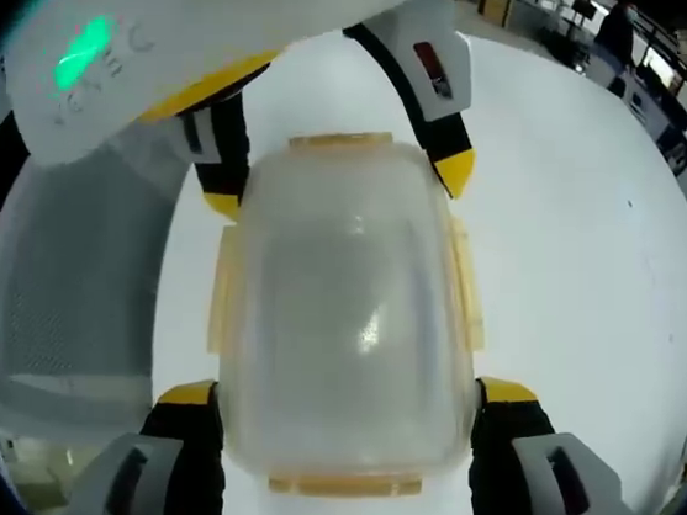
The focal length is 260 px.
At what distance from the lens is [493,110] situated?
0.259 m

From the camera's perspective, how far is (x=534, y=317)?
6.30 inches

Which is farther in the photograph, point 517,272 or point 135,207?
point 135,207

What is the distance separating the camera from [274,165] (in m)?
0.136

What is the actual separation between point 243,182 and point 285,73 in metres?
0.306

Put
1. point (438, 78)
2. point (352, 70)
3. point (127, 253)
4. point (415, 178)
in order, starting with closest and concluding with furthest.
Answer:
point (438, 78) < point (415, 178) < point (127, 253) < point (352, 70)

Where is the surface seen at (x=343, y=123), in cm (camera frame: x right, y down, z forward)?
(0.0, -14.1, 25.1)

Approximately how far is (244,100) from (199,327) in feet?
0.957

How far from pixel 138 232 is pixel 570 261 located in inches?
16.59

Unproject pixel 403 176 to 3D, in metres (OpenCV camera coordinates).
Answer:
(0.033, -0.045, 0.137)

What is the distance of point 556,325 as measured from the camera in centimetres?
15.4

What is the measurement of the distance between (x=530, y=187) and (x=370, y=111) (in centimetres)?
19.0

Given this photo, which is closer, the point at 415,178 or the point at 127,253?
the point at 415,178

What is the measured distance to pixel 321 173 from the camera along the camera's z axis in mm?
139

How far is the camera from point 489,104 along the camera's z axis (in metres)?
0.265

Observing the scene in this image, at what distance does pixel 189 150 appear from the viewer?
95mm

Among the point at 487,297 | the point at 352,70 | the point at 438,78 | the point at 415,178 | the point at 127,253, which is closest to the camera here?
the point at 438,78

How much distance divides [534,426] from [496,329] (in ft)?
0.387

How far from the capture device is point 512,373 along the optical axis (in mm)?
146

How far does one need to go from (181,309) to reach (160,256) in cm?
8.3

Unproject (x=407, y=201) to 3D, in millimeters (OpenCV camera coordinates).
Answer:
(34, -30, 135)

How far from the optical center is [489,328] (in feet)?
0.530

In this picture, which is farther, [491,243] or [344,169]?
[491,243]
